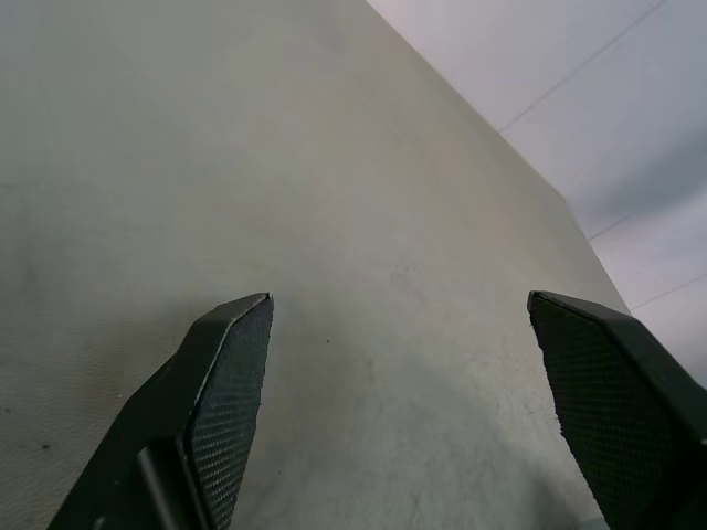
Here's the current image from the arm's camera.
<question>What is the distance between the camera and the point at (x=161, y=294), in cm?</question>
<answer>approximately 11.3 cm</answer>
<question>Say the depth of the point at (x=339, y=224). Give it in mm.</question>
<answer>approximately 197 mm</answer>
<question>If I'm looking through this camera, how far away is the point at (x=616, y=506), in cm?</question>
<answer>approximately 7.0 cm</answer>
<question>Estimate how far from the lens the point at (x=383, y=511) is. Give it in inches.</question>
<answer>approximately 5.0 in</answer>
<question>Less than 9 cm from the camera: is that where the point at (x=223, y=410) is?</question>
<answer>yes</answer>
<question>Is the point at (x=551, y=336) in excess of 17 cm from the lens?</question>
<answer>no</answer>
